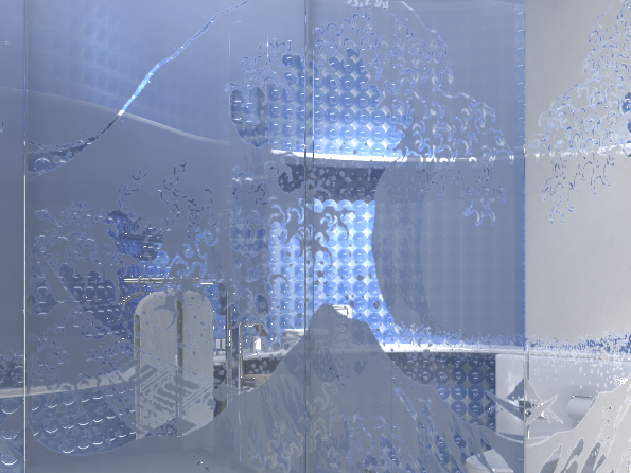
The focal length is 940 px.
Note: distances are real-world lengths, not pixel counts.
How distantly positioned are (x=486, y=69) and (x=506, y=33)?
19cm

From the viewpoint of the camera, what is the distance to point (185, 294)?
3306 millimetres

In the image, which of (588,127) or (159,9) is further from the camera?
(588,127)

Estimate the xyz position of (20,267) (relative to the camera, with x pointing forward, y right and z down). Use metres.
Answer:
(3.03, -0.97, 0.10)

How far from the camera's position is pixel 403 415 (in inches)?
147

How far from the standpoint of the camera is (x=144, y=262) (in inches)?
127

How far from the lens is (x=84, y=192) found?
3.13 metres

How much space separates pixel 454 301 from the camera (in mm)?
3883

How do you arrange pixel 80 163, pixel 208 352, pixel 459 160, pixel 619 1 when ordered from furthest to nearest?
pixel 459 160, pixel 619 1, pixel 208 352, pixel 80 163

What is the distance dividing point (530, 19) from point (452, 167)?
28.1 inches

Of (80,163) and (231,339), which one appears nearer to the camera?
(80,163)

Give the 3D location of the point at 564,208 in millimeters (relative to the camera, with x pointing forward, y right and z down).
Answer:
(3844, 981, -108)

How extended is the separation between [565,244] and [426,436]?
94 centimetres

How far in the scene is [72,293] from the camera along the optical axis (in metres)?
3.10

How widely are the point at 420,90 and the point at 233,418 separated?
1.50m

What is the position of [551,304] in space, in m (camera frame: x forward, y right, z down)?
(3.89, 0.95, 0.28)

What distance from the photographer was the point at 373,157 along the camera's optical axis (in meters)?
3.71

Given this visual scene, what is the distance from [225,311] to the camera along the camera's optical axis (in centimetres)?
338

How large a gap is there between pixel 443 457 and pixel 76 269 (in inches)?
66.7

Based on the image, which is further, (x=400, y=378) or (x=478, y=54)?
(x=478, y=54)

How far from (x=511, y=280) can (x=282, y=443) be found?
1.24 m

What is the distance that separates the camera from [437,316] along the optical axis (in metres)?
3.84

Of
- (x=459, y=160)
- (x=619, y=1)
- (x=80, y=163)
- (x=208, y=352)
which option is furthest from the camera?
(x=459, y=160)
